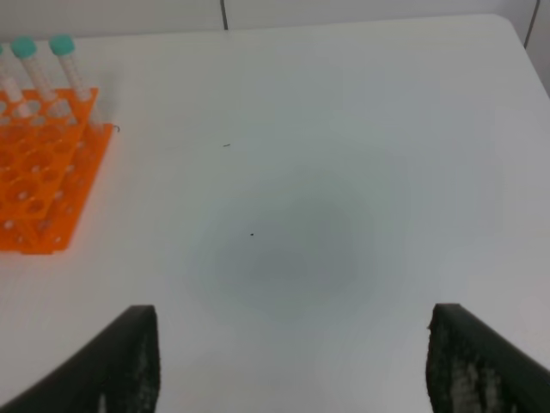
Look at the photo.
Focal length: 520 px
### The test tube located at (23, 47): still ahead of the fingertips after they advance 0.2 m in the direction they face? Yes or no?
Yes.

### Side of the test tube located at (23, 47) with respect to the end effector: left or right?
left

